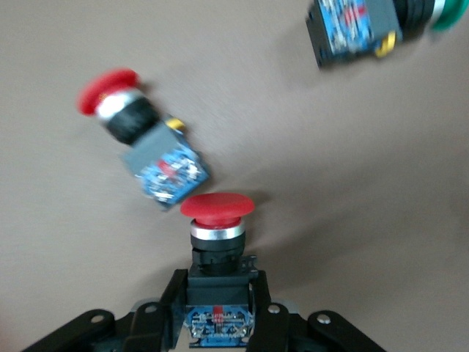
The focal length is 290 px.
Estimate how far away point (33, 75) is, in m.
0.180
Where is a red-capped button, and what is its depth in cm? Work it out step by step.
Pixel: (113, 81)
Edge pixels: (77, 107), (132, 71)
Size in pixels = sqrt((132 - 77)^2 + (107 - 71)^2) = 66 px
Actual size ≈ 3.6 cm
Depth = focal length * actual size / size in pixels = 290 * 3.6 / 66 = 15.8 cm
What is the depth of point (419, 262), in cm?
18.8
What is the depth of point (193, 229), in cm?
14.4
